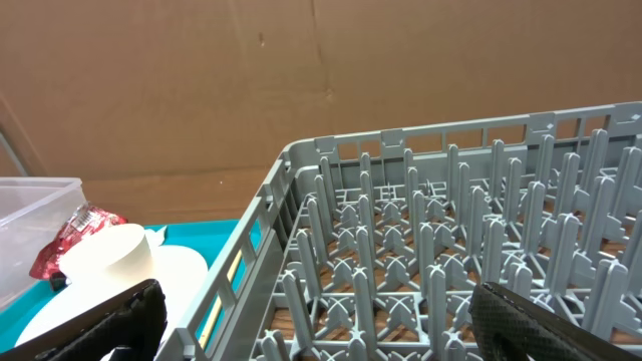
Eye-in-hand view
The depth of point 626,142 is 41 centimeters.
A straight line from point 544,344 to point 505,55 would be 55 centimeters long.
In this image, the depth of point 544,344 is roughly 7 centimeters.
Point 62,207 sits 45 centimeters from the camera.
The distance between the camera and point 459,17 comes out to 49 centimeters.
From point 62,207 to point 626,142 it is 75 centimeters.
Weighing point 505,55 against point 347,253 for camera distance, the nearer is point 347,253.
